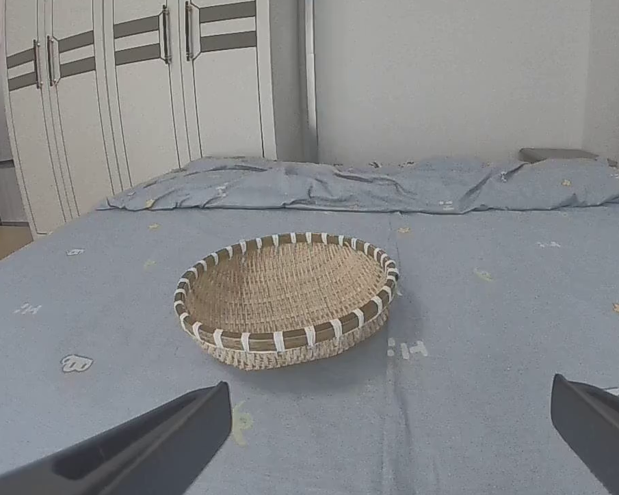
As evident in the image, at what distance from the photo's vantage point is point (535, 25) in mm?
1397

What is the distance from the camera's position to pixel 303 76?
5.673 ft

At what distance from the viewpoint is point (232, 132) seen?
1430 millimetres

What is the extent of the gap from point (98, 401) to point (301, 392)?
22.6 centimetres

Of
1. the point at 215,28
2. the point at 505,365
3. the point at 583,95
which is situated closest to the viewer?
the point at 505,365

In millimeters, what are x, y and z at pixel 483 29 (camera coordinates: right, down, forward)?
(856, -1130, 1472)

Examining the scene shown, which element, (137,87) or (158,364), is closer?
(158,364)

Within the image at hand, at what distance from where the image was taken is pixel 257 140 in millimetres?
1427

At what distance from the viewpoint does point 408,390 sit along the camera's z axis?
13.53 inches

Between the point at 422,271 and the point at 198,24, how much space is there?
1.323m

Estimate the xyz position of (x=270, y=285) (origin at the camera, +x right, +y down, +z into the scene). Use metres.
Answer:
(-0.060, 0.058, 0.557)

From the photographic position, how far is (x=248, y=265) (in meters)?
0.562

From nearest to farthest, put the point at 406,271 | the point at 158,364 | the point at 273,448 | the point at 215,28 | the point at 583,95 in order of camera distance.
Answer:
the point at 273,448 → the point at 158,364 → the point at 406,271 → the point at 215,28 → the point at 583,95

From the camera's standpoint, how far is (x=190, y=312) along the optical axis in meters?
0.430

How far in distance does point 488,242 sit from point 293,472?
556 mm

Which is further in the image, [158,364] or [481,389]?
[158,364]

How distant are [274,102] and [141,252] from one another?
0.884 m

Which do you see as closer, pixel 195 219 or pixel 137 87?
pixel 195 219

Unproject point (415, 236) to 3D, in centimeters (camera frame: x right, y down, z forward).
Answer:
(21.4, -2.0, 70.2)

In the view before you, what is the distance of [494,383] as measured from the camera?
32.9cm

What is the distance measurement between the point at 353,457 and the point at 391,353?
14.0 cm

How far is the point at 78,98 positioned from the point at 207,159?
0.803m

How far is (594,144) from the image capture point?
144.3 cm
